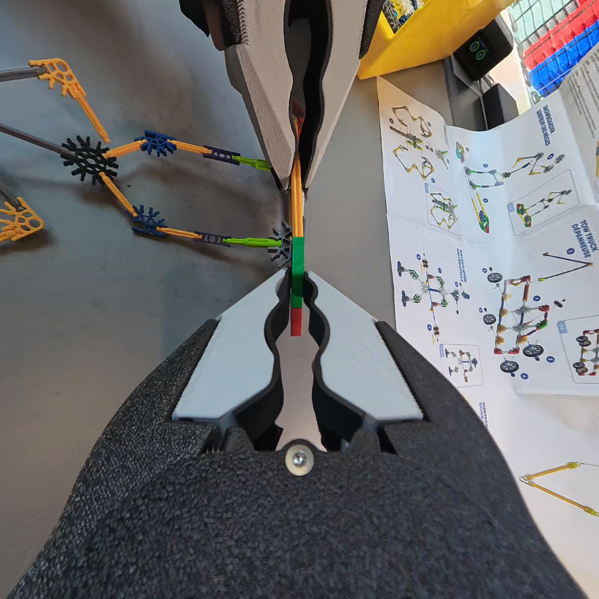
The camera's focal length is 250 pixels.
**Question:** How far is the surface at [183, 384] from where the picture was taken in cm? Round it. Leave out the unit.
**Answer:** 7

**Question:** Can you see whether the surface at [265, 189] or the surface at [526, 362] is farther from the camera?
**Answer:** surface at [526, 362]

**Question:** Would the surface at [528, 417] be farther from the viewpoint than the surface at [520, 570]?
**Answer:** yep

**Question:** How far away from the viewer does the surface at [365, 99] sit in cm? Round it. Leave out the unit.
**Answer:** 29

